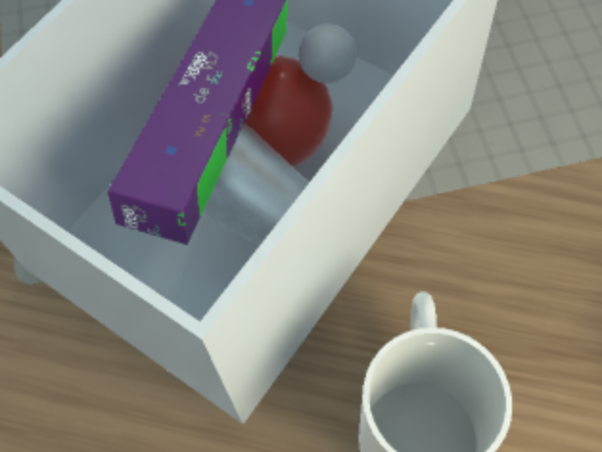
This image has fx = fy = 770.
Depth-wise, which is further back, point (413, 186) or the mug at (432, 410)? Point (413, 186).
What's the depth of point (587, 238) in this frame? 55.7cm.
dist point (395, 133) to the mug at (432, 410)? 18.2cm.
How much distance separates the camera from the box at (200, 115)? 44.9cm.
